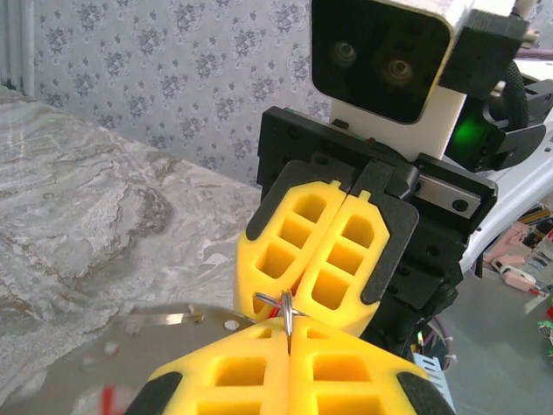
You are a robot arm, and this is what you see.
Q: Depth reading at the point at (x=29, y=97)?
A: It's 64.2 centimeters away.
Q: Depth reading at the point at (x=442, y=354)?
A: 46.8 centimeters.
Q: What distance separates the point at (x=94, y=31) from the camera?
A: Roughly 65.3 centimeters.
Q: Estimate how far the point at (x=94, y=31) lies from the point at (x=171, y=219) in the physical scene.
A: Best guess: 42.8 centimeters.
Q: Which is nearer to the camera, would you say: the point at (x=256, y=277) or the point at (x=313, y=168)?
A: Looks like the point at (x=256, y=277).
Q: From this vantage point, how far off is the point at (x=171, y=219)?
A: The depth is 50.1 centimeters.
